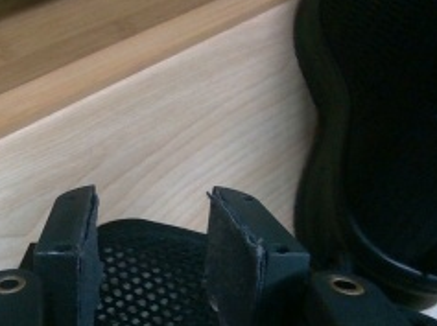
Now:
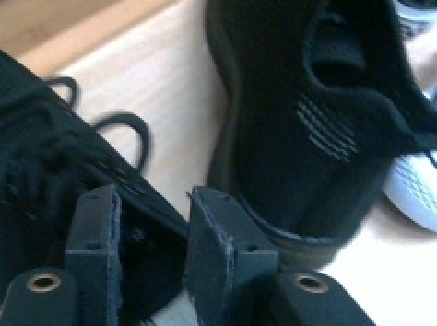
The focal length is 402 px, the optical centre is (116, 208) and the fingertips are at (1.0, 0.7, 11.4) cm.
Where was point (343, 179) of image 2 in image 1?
out of view
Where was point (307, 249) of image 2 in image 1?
[424, 287]
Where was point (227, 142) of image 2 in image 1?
[330, 160]
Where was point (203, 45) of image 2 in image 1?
[293, 57]
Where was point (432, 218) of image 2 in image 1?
out of view
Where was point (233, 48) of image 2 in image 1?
[336, 62]
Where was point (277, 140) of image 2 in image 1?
[410, 163]
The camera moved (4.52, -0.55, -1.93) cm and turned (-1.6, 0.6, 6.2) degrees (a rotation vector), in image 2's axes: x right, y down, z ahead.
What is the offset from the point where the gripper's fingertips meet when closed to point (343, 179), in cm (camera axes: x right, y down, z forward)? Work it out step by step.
Match in image 1: out of view, so can't triangulate
Depth ≈ 17.5 cm
Right of the camera = (x − centre x) × depth ÷ focal length = (343 − 116) × 17.5 ÷ 402 = 9.9 cm
Down from the camera = (y − centre y) × depth ÷ focal length = (179 − 208) × 17.5 ÷ 402 = -1.3 cm
From the fingertips = (right, down, depth) − fingertips = (9.9, -1.3, 17.5) − (1.0, 0.7, 11.4) = (8.9, -2.0, 6.1) cm
Between the fingers? no
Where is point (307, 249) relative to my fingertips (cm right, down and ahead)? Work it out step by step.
Match in image 1: (424, 287)
Lens distortion: small
Corrected for the turn = (424, 287) rotated by (1.6, -0.6, -6.2) degrees = (422, 242)
Parallax in x = 422 − 307 = 115 px
Pixels from centre = 422 − 116 = 306 px
Depth = (focal length × move right − pixels from centre × move ahead) ÷ parallax = (402 × 4.52 − 306 × (-1.93)) ÷ 115 = (1817.04 − (-590.58)) ÷ 115 = 2407.62 ÷ 115 = 20.9 cm
Right of the camera = (x − centre x) × depth ÷ focal length = (307 − 116) × 20.9 ÷ 402 = 9.9 cm
Down from the camera = (y − centre y) × depth ÷ focal length = (249 − 208) × 20.9 ÷ 402 = 2.1 cm
From the fingertips = (right, down, depth) − fingertips = (9.9, 2.1, 20.9) − (1.0, 0.7, 11.4) = (8.9, 1.4, 9.5) cm
Between the fingers? no
